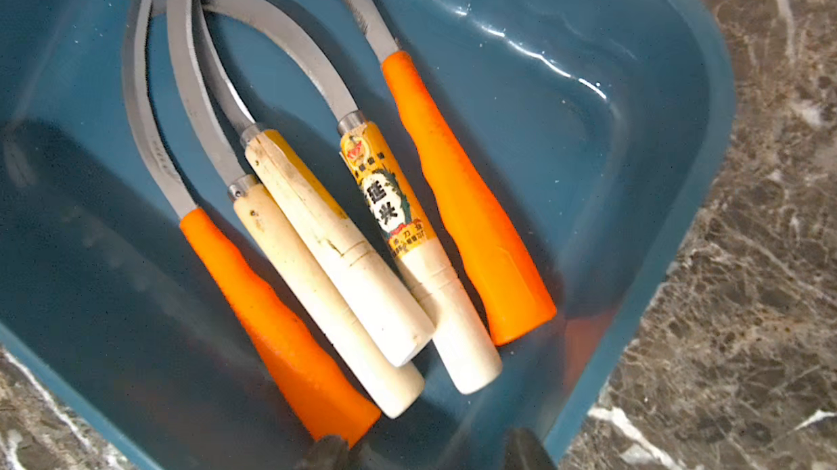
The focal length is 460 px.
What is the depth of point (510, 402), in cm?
20.0
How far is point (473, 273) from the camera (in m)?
0.209
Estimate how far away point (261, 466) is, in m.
0.196
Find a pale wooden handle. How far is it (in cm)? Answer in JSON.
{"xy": [394, 317], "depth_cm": 19.5}
